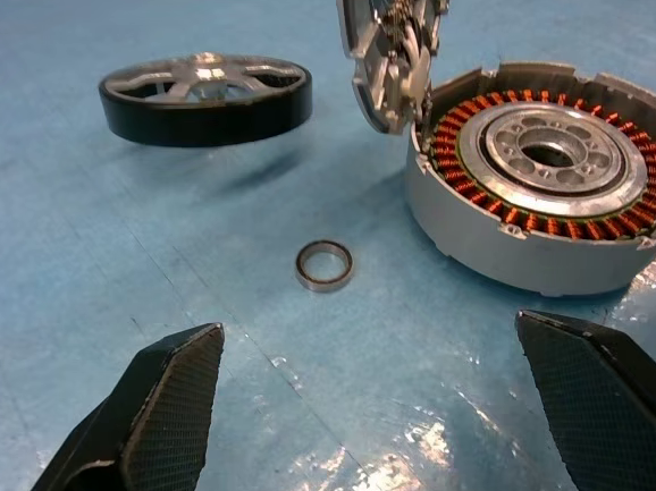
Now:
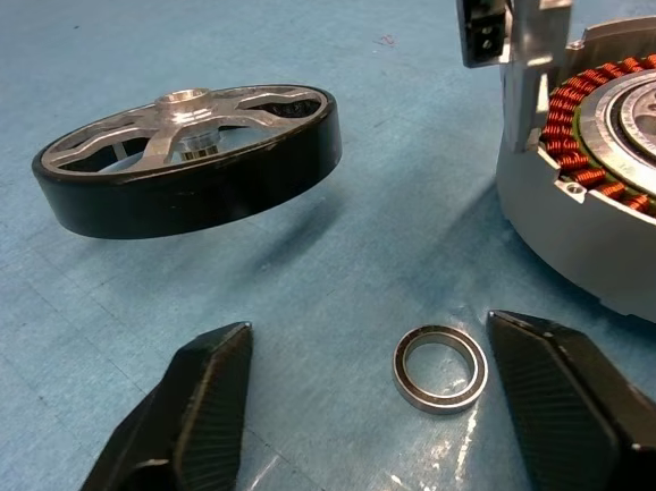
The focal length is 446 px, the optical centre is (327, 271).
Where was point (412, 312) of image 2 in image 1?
[323, 233]
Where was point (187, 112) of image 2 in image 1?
[207, 69]
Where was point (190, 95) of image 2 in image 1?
[211, 58]
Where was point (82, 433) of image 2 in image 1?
[98, 257]
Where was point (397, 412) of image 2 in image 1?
[289, 283]
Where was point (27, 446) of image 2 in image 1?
[64, 257]
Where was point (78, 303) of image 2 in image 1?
[111, 184]
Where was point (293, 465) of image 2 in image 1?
[216, 296]
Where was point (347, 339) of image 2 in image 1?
[274, 239]
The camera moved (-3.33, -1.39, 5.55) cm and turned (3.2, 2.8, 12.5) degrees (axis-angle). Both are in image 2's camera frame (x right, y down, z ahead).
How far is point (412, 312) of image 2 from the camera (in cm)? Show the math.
Same point in image 1: (323, 233)
Lens distortion: small
With the camera's turn undone = (323, 233) rotated by (-3.2, -2.8, -12.5) degrees = (296, 262)
Parallax in x = 296 - 412 = -116 px
Pixels from centre = 296 - 327 = -31 px
Depth = (focal length × move right - pixels from centre × move ahead) / parallax = (446 × (-3.33) - (-31) × 5.55) / (-116) = (-1485.18 - (-172.05)) / (-116) = -1313.13 / (-116) = 11.3 cm
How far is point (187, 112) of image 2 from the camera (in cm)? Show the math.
Same point in image 1: (207, 69)
Lens distortion: small
With the camera's turn undone = (207, 69) rotated by (-3.2, -2.8, -12.5) degrees = (148, 128)
Parallax in x = 148 - 187 = -39 px
Pixels from centre = 148 - 327 = -179 px
Depth = (focal length × move right - pixels from centre × move ahead) / parallax = (446 × (-3.33) - (-179) × 5.55) / (-39) = (-1485.18 - (-993.45)) / (-39) = -491.73 / (-39) = 12.6 cm
